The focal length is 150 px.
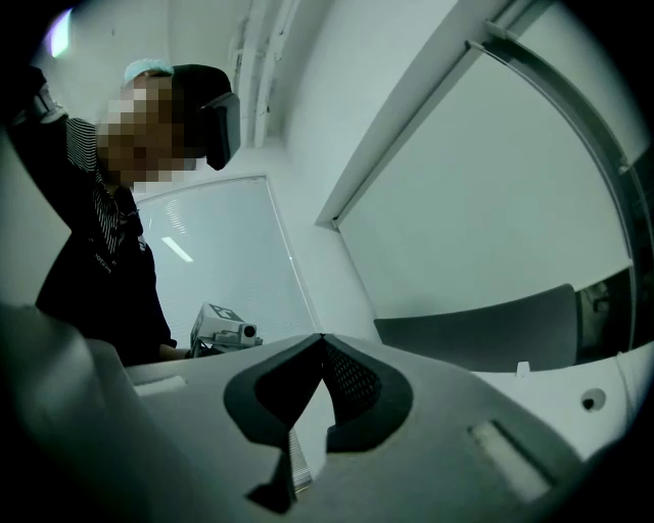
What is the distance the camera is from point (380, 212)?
78.4 centimetres

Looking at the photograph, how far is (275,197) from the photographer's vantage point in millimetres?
1139

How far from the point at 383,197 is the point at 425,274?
1.411ft

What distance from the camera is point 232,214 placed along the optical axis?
39.48 inches

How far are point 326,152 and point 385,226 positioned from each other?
554 mm

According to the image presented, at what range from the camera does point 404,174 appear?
597 millimetres

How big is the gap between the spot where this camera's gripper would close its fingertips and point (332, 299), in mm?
933

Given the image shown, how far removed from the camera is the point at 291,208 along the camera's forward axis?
1.152 metres

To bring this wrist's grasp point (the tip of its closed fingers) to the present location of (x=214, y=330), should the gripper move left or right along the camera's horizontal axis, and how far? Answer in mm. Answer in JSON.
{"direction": "left", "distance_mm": 145}

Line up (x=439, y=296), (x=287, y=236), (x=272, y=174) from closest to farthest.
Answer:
(x=439, y=296) < (x=287, y=236) < (x=272, y=174)

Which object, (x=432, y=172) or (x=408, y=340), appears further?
(x=408, y=340)

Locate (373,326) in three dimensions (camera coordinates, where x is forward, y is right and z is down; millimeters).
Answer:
(1020, 350, 489)

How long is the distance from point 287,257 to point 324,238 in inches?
12.24

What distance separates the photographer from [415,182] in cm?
56.5

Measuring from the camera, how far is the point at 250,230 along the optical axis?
3.323 feet

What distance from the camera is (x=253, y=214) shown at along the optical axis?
1.058 m

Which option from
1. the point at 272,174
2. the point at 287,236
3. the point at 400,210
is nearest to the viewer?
the point at 400,210

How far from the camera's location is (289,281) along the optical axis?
99.0 centimetres

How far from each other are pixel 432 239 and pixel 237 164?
5.027 feet

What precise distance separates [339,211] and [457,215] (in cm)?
77.8

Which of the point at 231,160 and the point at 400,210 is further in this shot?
the point at 231,160

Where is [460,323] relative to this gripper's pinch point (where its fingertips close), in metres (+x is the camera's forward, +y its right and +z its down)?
(0.262, 0.431, 0.152)

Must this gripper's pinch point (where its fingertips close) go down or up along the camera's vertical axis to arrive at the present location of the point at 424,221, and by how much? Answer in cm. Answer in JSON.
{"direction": "up", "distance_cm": 20.9}

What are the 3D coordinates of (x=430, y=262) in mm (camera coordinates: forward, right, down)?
(598, 465, 18)

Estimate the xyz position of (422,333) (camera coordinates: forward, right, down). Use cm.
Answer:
(51.1, 38.5, 29.7)

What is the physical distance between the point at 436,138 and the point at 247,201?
1.201 meters

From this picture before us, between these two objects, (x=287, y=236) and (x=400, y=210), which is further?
(x=287, y=236)
